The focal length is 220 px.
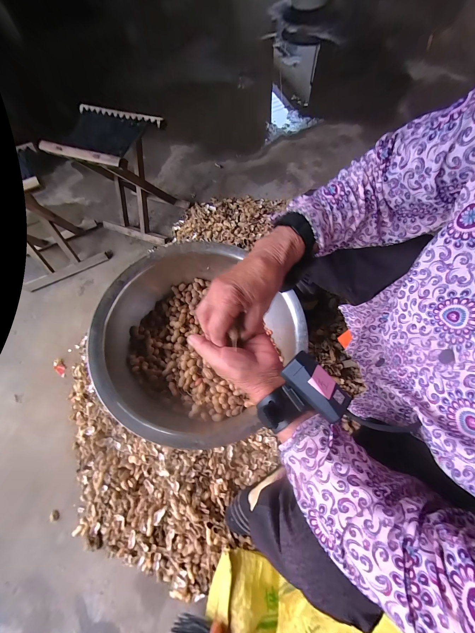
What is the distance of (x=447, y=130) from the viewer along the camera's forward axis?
0.665ft

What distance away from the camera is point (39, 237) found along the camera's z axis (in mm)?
884

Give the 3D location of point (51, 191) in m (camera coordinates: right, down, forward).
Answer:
(-0.916, -0.612, 1.104)

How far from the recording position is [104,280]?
0.86 meters

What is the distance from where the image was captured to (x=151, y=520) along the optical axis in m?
0.55

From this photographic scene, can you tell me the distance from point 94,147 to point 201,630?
131.9 cm

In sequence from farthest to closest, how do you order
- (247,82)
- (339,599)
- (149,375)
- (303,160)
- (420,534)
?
(247,82), (303,160), (149,375), (339,599), (420,534)

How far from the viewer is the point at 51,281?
828 millimetres

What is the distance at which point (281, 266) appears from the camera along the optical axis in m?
0.26

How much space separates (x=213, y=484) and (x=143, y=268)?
21.99 inches

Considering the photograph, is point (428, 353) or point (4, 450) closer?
point (428, 353)

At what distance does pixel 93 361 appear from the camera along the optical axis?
43.7 cm

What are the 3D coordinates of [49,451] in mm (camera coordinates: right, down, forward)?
(-521, 375, 622)

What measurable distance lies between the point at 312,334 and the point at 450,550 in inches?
21.08

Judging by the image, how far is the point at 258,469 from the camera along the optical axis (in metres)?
0.59

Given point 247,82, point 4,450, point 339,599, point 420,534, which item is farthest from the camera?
point 247,82

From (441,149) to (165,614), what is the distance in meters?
0.92

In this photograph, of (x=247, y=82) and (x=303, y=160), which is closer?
(x=303, y=160)

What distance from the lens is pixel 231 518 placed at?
522mm

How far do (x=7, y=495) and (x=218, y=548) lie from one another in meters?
0.58

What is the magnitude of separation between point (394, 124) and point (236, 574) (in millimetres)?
1520

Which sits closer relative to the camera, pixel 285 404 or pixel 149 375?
pixel 285 404

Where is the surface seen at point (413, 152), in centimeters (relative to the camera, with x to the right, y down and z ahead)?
(18.0, -16.8, 23.0)
